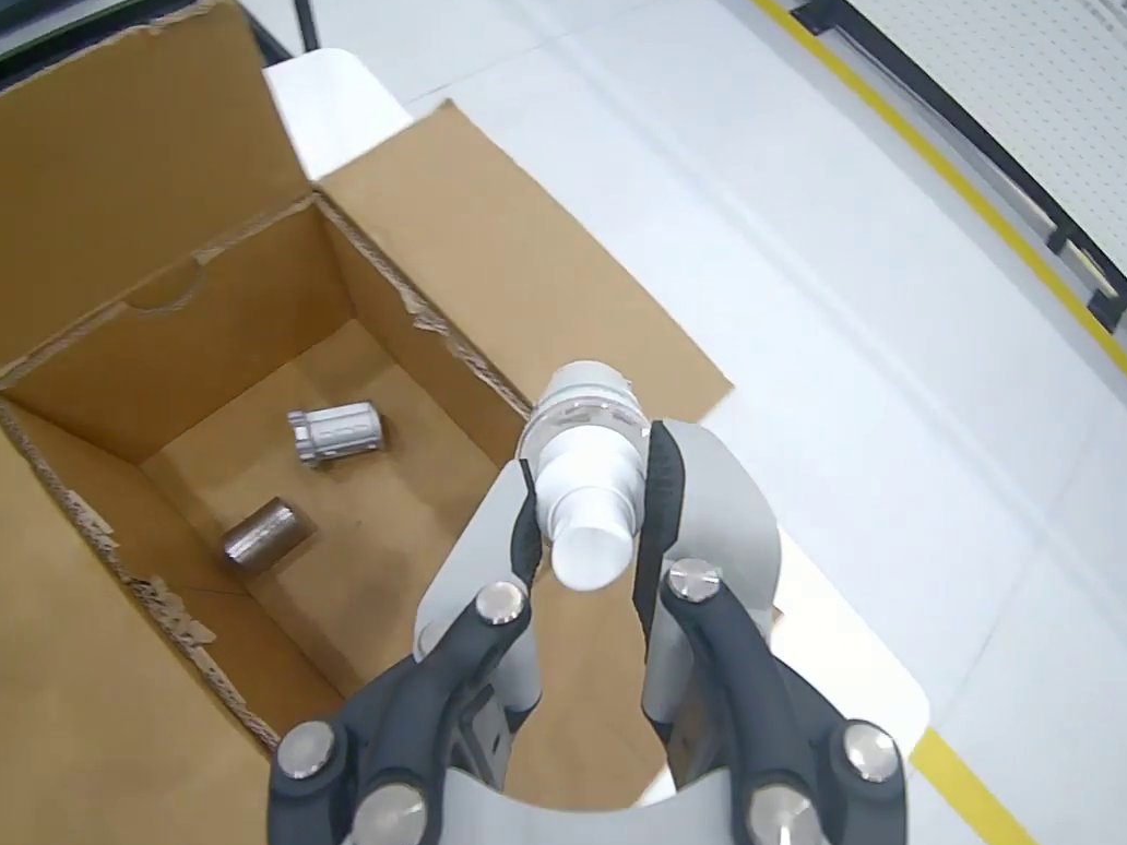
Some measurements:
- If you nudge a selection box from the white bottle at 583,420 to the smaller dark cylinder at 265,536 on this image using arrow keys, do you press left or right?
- left
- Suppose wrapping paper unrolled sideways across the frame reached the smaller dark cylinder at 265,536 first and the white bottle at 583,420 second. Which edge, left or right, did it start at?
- left
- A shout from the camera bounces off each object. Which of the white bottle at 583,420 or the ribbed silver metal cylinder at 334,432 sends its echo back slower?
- the ribbed silver metal cylinder
